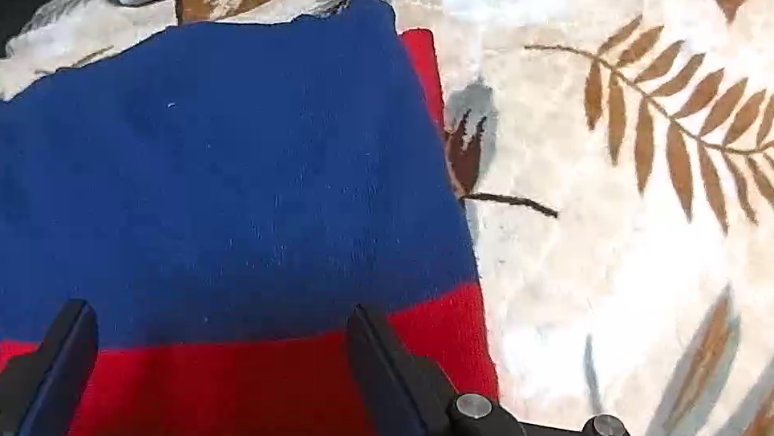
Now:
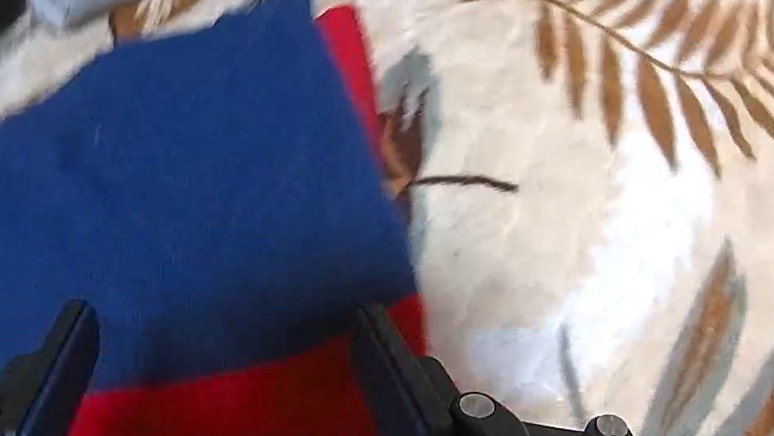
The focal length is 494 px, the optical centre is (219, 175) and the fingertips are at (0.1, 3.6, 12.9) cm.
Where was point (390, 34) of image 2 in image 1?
[457, 64]
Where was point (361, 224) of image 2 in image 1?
[433, 221]
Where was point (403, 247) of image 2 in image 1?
[469, 247]
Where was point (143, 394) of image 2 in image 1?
[170, 354]
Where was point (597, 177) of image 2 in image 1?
[626, 215]
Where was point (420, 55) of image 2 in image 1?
[483, 87]
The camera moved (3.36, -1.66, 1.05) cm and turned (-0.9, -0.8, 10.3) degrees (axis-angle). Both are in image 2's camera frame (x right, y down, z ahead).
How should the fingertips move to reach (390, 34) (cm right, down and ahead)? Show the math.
Match in image 1: (457, 64)
Lens distortion: too large to triangulate
Depth ≈ 22.6 cm
Right of the camera ≈ 8.4 cm
Down from the camera ≈ -6.9 cm
Offset = (right, down, depth) − fingertips = (8.4, -6.9, 22.6) − (0.1, 3.6, 12.9) = (8.3, -10.5, 9.7) cm
Between the fingers? no
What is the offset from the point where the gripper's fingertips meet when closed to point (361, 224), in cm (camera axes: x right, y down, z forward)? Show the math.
Match in image 1: (433, 221)
Lens distortion: too large to triangulate
Depth ≈ 15.4 cm
Right of the camera ≈ 4.6 cm
Down from the camera ≈ 1.6 cm
Offset = (right, down, depth) − fingertips = (4.6, 1.6, 15.4) − (0.1, 3.6, 12.9) = (4.5, -2.0, 2.5) cm
Between the fingers? no
